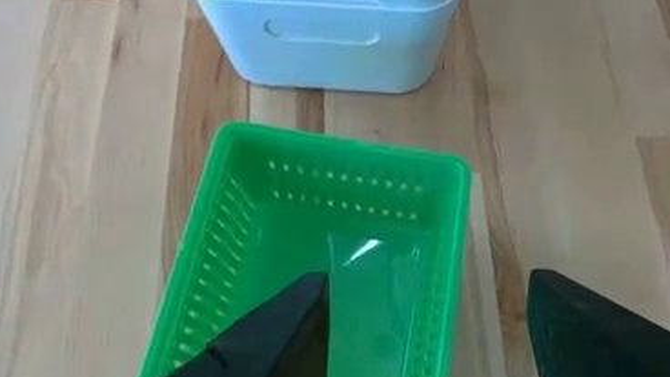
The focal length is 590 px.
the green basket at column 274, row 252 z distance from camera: 30.8 cm
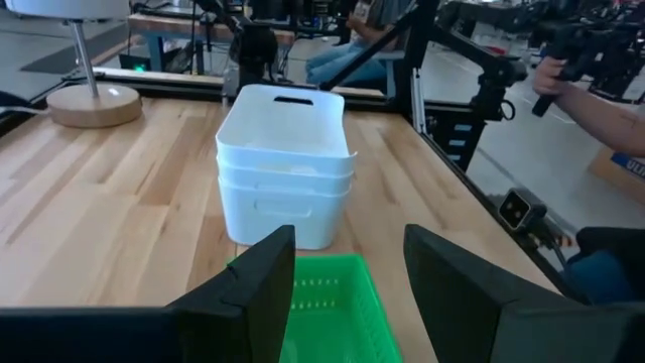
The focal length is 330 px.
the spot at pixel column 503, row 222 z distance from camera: 45.2 cm
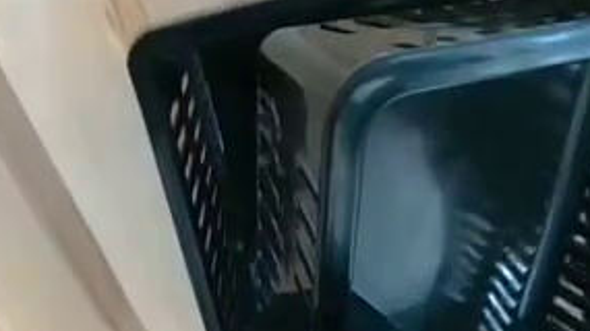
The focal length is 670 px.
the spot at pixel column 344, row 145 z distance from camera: 8.3 cm
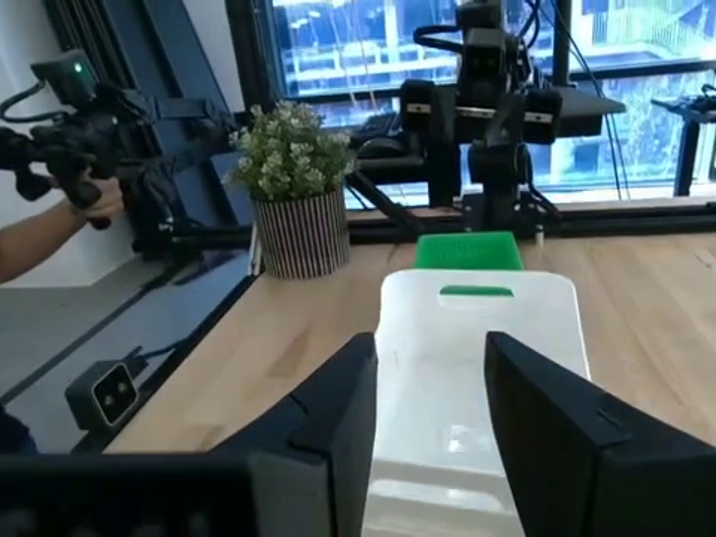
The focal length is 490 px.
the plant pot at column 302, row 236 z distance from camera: 67.4 cm
